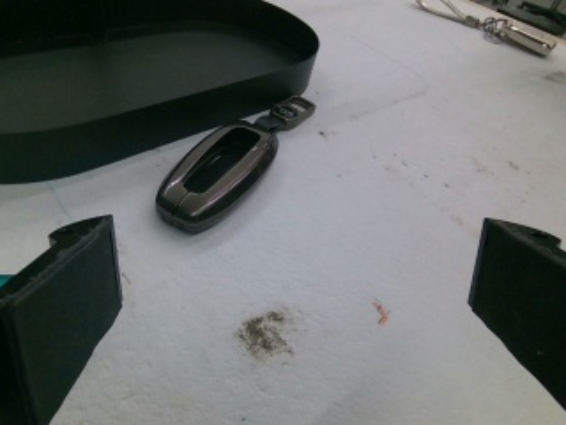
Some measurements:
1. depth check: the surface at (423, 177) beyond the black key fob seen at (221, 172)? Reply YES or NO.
YES
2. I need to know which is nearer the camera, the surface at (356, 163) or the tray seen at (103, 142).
the tray seen at (103, 142)
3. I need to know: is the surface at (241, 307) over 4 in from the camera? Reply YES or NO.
YES
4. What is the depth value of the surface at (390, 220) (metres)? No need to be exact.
about 0.23 m
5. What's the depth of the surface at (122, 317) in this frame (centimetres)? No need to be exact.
about 15 cm
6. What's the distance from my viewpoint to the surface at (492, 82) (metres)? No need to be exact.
about 0.41 m
